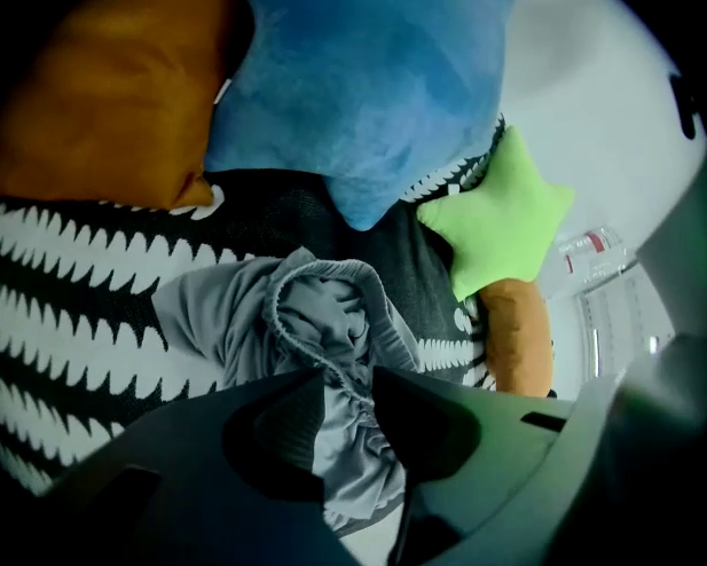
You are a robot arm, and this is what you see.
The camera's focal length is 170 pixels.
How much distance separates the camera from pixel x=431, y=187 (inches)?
11.4
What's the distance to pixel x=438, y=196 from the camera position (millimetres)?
297
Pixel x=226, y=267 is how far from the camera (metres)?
0.130
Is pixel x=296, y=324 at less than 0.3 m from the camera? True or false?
true
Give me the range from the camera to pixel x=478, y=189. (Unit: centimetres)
26.4
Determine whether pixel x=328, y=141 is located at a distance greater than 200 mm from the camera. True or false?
false
